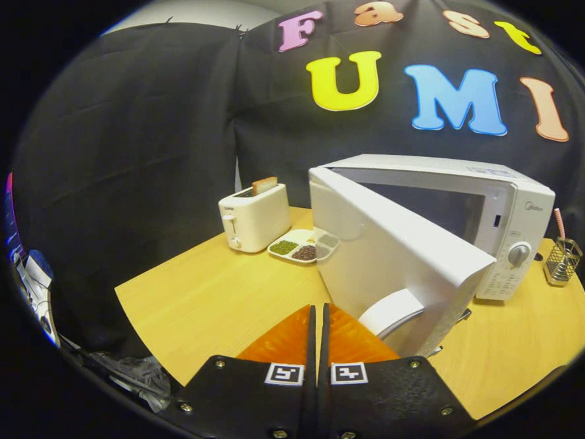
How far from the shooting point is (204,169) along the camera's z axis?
3.156ft

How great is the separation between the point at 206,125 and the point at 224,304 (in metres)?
0.918

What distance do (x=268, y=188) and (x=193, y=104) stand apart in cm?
67.7

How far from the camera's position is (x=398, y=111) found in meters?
0.596

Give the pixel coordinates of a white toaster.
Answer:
[253,216]

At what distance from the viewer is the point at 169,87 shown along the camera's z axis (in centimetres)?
66.4

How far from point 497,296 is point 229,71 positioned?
1443 mm

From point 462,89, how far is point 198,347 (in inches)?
40.40

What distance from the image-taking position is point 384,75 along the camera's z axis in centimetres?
56.0

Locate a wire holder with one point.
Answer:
(562, 259)

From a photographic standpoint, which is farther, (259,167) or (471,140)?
(259,167)

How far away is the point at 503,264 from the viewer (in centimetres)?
20.4

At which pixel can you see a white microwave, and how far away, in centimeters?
[506, 207], 18.4 centimeters

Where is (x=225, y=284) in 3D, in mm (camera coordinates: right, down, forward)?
(-154, 165, 453)

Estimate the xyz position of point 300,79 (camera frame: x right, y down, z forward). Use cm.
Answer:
(0.6, -69.6, 75.3)

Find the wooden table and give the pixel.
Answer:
(210, 299)

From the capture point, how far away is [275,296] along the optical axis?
0.394 m

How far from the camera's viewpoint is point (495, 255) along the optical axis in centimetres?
21.1

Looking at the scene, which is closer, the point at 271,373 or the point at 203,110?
the point at 271,373

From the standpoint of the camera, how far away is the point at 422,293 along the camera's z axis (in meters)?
0.103

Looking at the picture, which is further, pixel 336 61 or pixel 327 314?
pixel 336 61
